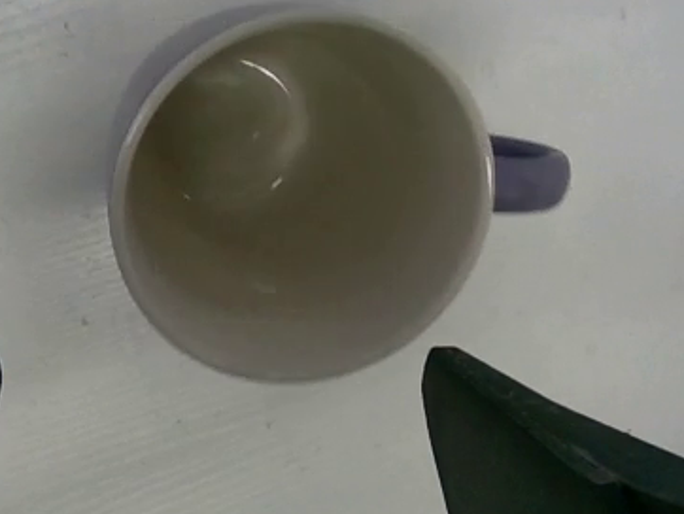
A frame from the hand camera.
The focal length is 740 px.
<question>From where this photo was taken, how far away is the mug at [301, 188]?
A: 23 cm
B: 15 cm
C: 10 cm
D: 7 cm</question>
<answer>A: 23 cm</answer>
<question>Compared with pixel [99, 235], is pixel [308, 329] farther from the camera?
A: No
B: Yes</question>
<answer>A: No</answer>
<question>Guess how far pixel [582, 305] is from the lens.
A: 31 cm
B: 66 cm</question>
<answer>A: 31 cm</answer>
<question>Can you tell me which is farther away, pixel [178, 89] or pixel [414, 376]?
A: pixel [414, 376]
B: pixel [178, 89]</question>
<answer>A: pixel [414, 376]</answer>
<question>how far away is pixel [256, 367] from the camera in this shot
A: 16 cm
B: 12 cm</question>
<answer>A: 16 cm</answer>
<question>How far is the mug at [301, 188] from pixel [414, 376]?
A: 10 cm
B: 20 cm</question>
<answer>A: 10 cm</answer>
